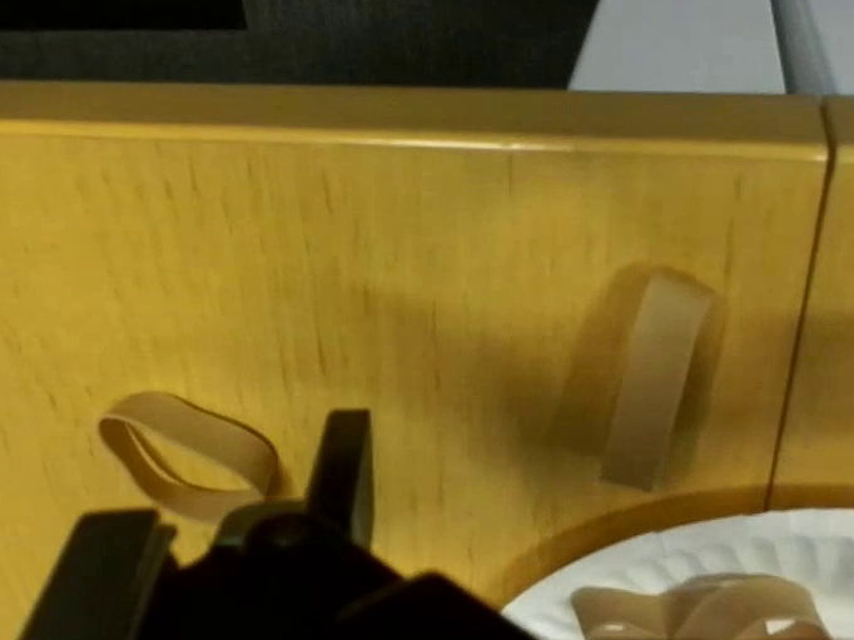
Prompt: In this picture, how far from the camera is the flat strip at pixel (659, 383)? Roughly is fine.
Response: 20 cm

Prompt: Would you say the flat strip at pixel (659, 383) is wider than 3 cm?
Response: no

